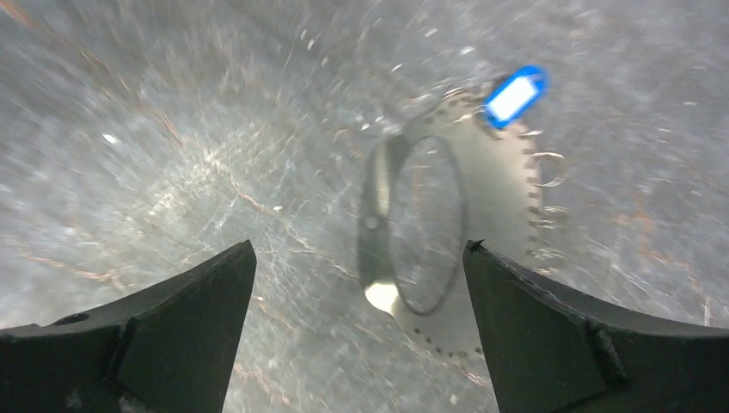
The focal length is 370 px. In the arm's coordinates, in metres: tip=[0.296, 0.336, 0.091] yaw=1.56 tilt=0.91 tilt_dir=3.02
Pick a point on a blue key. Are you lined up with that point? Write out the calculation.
Blue key: at (523, 89)
Where the gripper would land if lowered vertically: (342, 236)
Error right in the picture: about 0.111 m
Error up in the picture: about 0.091 m
Picture right, in the arm's axes = (cos(yaw), sin(yaw)) = (cos(1.56), sin(1.56)) = (0.011, 1.000)
Picture up, in the arm's axes = (-sin(yaw), cos(yaw)) = (-1.000, 0.011)
Move = error right * picture right + error up * picture up = 0.111 * (0.011, 1.000) + 0.091 * (-1.000, 0.011) = (-0.090, 0.112) m
New position = tip + move = (0.296, 0.336) + (-0.090, 0.112) = (0.206, 0.448) m
Length of the move = sqrt((-0.090)^2 + 0.112^2) = 0.144 m
Lined up (within 0.02 m)? 0.144 >= 0.02, so no
